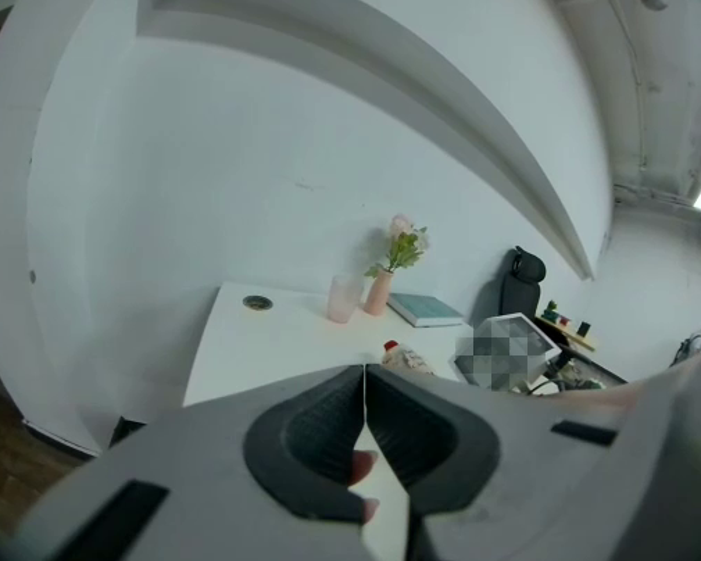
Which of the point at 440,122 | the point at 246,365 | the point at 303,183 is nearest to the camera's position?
the point at 246,365

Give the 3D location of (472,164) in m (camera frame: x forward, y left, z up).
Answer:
(0.682, -0.489, 0.457)

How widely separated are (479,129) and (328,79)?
0.60 m

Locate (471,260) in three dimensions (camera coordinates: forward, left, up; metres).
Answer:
(0.872, -0.554, 0.084)

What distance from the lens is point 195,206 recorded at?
42.6cm

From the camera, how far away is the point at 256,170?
1.473 feet

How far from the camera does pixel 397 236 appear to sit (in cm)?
55.5

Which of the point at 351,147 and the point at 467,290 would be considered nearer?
the point at 351,147

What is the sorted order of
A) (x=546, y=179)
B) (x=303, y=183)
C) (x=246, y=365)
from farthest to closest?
(x=546, y=179)
(x=303, y=183)
(x=246, y=365)

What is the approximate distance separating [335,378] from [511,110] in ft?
3.06

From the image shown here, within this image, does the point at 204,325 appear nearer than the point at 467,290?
Yes

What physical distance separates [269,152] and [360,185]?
261 millimetres

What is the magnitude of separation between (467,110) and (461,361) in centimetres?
80.1

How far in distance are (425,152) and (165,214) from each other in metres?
0.78

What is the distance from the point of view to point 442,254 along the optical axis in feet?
2.57

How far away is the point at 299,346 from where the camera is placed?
37.9 centimetres

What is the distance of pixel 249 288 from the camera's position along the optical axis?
0.52 meters

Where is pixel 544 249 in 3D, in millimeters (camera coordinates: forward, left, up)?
(1222, -1477, 203)

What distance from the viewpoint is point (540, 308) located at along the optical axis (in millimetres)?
1604

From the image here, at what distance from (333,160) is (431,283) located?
59.1cm

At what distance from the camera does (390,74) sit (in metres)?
0.45

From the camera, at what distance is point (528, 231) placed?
1026 millimetres

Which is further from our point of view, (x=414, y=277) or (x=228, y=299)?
(x=414, y=277)
